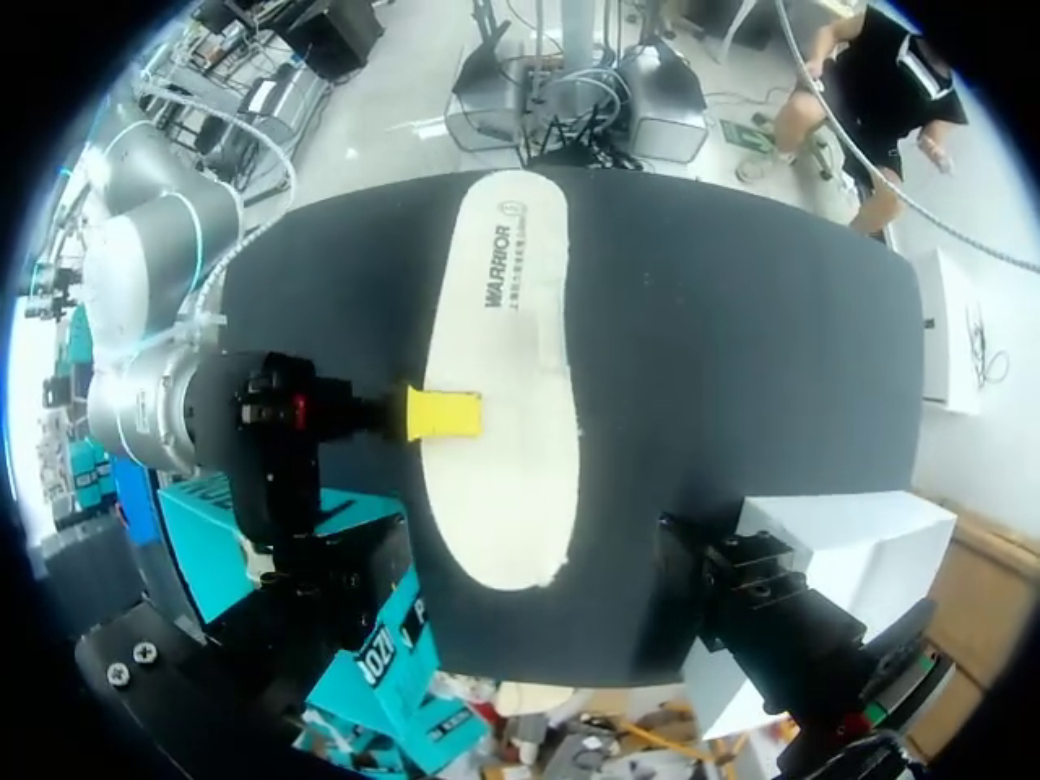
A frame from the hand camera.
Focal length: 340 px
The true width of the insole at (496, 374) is 3 inches.
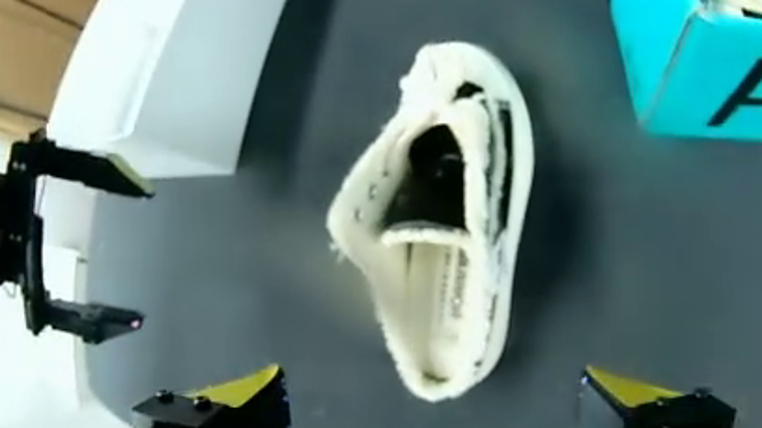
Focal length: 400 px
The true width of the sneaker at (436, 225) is 5 inches.
